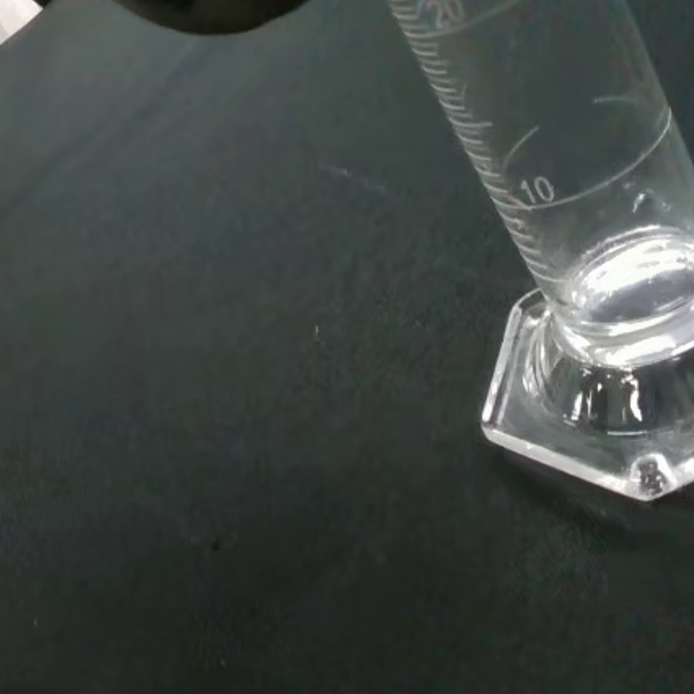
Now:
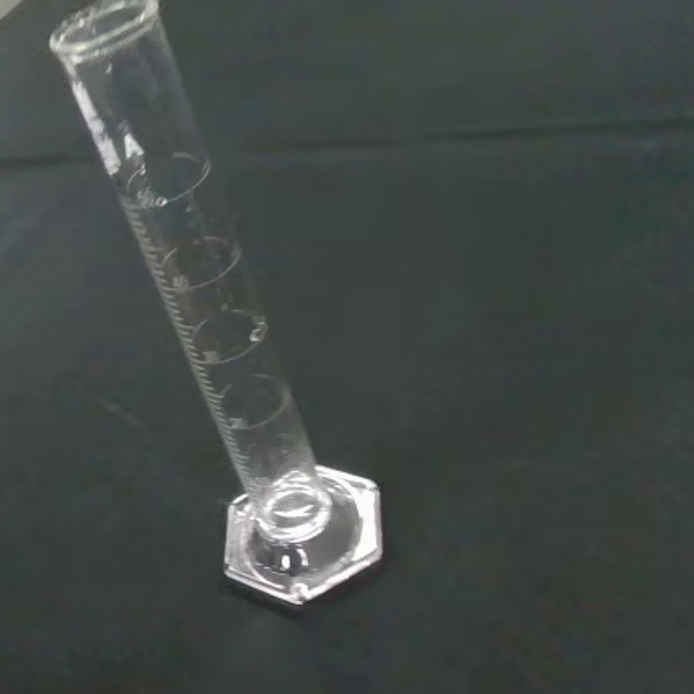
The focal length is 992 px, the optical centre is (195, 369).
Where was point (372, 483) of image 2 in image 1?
out of view
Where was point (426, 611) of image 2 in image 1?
out of view
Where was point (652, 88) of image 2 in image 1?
out of view
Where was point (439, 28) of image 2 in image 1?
out of view
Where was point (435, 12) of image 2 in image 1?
out of view
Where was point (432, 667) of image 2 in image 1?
out of view
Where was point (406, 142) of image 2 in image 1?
out of view
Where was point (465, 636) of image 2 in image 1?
out of view
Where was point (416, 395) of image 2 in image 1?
out of view
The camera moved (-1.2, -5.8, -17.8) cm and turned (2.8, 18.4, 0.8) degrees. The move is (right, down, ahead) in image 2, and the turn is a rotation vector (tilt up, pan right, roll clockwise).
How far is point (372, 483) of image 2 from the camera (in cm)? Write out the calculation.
Same point in image 1: out of view, so can't triangulate
Depth by eye ≈ 36.7 cm
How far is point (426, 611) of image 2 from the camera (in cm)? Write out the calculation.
Same point in image 1: out of view, so can't triangulate
Depth by eye ≈ 32.6 cm
